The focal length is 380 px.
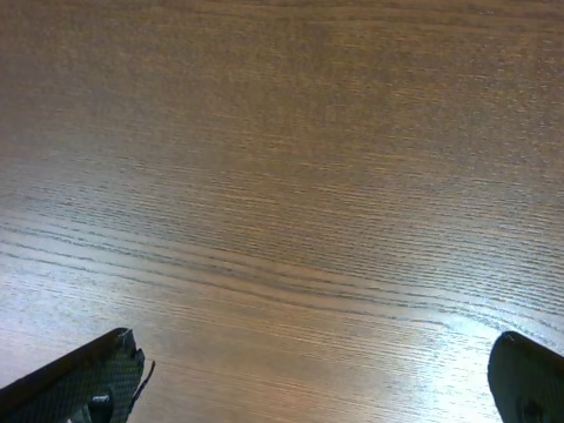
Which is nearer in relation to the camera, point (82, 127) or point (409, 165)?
point (409, 165)

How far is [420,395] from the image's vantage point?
0.251 metres

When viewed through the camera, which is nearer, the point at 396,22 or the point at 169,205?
the point at 396,22

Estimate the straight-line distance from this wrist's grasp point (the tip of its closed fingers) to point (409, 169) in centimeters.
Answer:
13.9

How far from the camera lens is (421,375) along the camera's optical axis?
0.806ft

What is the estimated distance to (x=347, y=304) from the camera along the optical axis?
9.50 inches

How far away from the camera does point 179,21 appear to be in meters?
0.209

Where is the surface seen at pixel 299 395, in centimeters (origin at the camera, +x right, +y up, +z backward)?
(1.3, -13.3, -27.5)

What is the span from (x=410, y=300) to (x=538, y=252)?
7.7 cm

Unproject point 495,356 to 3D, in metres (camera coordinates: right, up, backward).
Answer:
(0.053, -0.036, -0.090)

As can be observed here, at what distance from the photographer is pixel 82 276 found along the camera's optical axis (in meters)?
0.284

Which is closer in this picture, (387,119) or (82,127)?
(387,119)

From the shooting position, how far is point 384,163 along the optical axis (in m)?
0.207

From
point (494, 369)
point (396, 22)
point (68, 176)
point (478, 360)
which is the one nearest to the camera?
point (494, 369)

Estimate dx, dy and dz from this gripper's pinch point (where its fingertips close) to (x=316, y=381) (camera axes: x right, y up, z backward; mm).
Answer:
(17, -85, -172)

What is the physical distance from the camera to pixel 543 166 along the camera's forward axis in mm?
187

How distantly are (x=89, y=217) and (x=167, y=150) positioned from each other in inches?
3.06

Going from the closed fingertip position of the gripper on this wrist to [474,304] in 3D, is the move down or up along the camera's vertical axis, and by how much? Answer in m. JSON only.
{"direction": "down", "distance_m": 0.022}

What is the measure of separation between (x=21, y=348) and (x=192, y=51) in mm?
278

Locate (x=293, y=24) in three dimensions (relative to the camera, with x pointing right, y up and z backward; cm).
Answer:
(0.6, 9.7, -19.6)

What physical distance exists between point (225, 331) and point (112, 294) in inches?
3.39

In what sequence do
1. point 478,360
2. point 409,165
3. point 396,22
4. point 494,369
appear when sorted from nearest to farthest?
point 494,369, point 396,22, point 409,165, point 478,360

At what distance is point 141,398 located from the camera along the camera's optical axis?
312 millimetres

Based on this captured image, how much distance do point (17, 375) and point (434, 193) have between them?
0.363 m

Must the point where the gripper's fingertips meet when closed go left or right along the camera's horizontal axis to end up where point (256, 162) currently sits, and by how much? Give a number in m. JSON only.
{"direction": "left", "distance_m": 0.022}

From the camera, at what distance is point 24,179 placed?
0.268 meters
